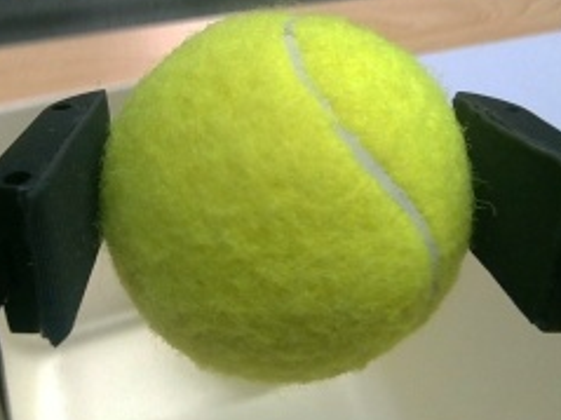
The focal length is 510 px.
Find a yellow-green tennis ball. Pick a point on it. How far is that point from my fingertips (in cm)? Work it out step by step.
Where the fingertips would meet: pixel (268, 149), depth ≈ 10.8 cm
Yellow-green tennis ball: pixel (285, 188), depth ≈ 7.7 cm
Forward = object depth − fingertip depth = 7.7 − 10.8 = -3.1 cm
Right of the fingertips ≈ 0.1 cm
Down from the fingertips ≈ 0.7 cm
Distance = √(forward² + right² + down²) = √((-3.1)² + 0.1² + 0.7²) = 3.2 cm
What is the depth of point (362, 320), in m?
0.081
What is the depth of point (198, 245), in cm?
8.2
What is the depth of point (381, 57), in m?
0.087
